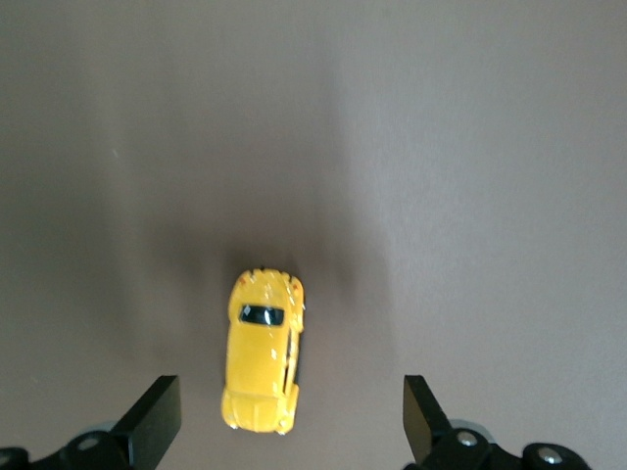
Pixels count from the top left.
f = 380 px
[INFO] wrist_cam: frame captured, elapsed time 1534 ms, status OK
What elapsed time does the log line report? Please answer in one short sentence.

The log line reports an elapsed time of 1534 ms.

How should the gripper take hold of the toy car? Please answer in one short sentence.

It should grasp the toy car gently across its two long sides, as it may roll if pushed lengthwise.

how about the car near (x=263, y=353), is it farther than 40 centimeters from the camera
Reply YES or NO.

NO

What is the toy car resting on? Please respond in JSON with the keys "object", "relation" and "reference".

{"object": "toy car", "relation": "on", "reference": "plain grey surface"}

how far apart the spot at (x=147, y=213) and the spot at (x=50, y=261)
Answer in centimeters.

7.7

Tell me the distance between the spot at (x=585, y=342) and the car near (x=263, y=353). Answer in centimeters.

20.0

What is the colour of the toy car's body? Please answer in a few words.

Bright yellow.

